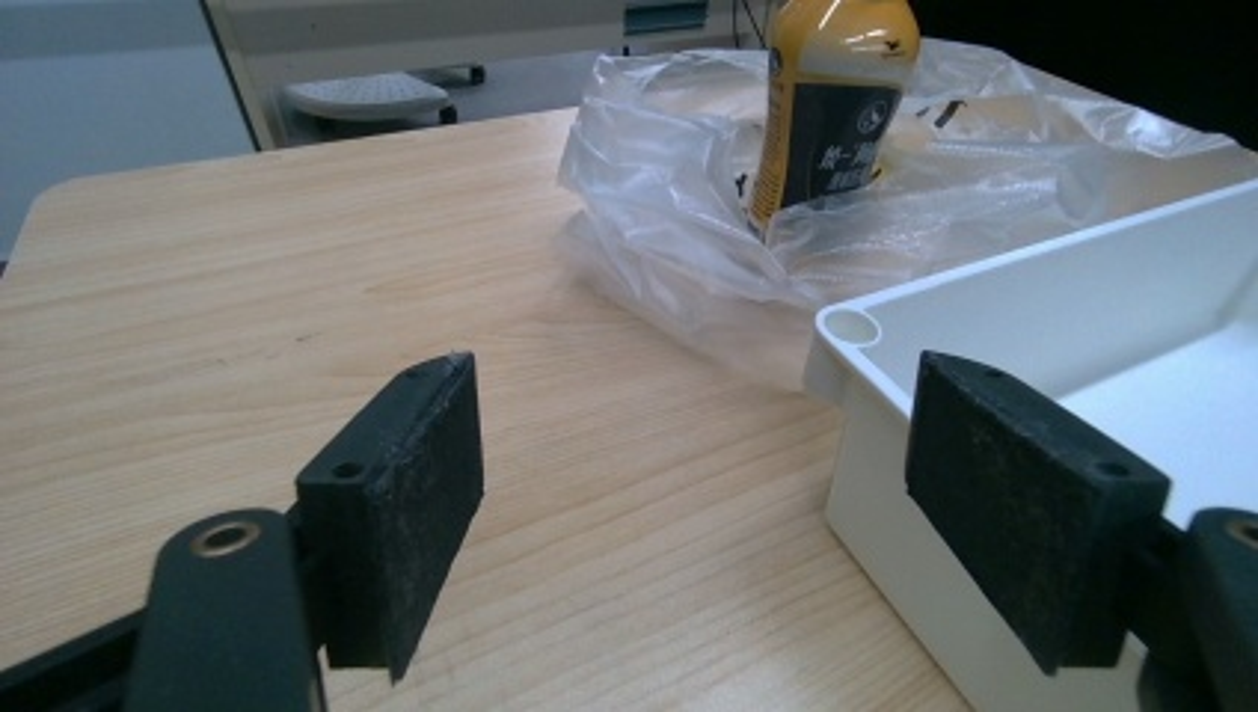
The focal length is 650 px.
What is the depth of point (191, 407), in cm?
26.2
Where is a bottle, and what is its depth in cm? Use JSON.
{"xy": [823, 102], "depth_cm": 25.1}
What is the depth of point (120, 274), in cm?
32.5
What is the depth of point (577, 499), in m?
0.236
